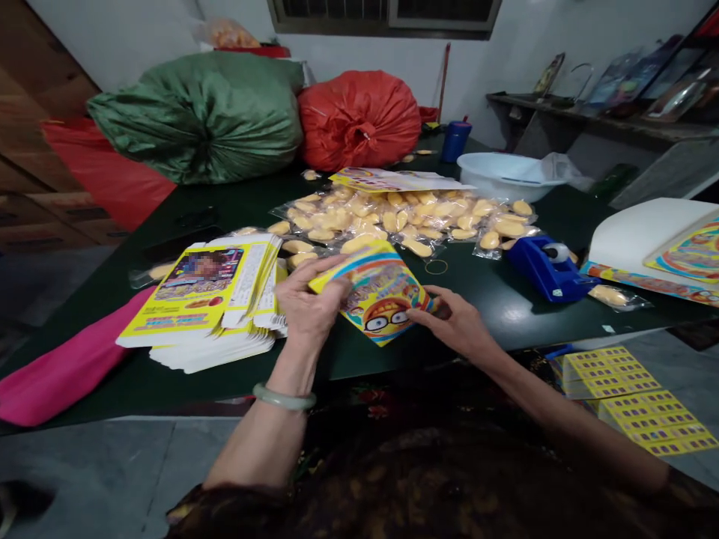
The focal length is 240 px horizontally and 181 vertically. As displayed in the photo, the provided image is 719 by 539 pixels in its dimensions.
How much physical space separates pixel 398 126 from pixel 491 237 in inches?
20.39

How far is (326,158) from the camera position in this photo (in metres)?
0.711

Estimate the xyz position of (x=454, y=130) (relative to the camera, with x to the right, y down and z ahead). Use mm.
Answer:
(325, -635, 778)

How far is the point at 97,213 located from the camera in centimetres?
158.8

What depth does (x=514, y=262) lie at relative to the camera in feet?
1.468

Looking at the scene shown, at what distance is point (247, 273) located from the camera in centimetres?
34.4

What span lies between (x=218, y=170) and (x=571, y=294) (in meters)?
0.908

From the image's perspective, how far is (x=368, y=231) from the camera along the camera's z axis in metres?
0.499

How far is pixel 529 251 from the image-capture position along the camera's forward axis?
40.2 centimetres

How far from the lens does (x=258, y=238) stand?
40.8 centimetres

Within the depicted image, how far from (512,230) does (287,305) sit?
48.2 cm

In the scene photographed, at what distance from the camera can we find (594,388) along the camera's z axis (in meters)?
0.633

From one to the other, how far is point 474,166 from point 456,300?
1.833 feet

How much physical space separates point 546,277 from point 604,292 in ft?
0.360

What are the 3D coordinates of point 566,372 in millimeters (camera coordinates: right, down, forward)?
(658, 437, 703)

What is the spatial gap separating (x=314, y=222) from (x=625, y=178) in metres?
2.281

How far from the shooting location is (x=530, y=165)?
64.7 cm

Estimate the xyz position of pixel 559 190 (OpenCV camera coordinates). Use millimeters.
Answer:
(887, -463, 967)
